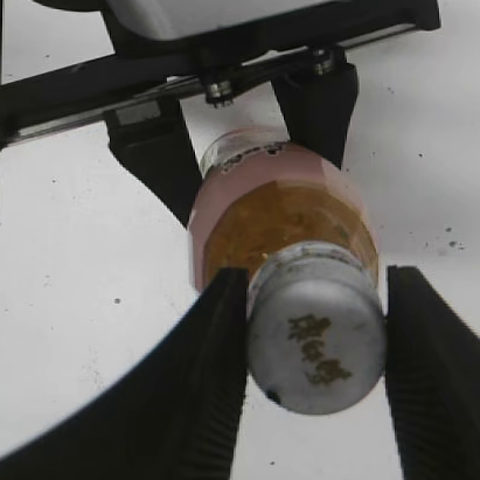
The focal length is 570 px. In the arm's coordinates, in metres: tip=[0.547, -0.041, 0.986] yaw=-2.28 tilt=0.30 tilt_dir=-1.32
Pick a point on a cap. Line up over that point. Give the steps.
Cap: at (315, 342)
Where the gripper would land: (319, 311)
Offset right in the image ≈ -0.002 m
Offset up in the image ≈ -0.003 m
Image right, in the arm's axes = (cos(yaw), sin(yaw)) = (cos(-2.28), sin(-2.28)) = (-0.651, -0.759)
Image up, in the arm's axes = (-sin(yaw), cos(yaw)) = (0.759, -0.651)
Move = offset right × image right + offset up × image up = -0.002 × (-0.651, -0.759) + (-0.003) × (0.759, -0.651) = (-0.001, 0.003) m
New position = tip + move = (0.547, -0.041) + (-0.001, 0.003) = (0.546, -0.038) m
Distance to move = √((-0.001)² + 0.003²) = 0.003 m
Already lined up (within 0.02 m)? 0.003 < 0.02, so yes
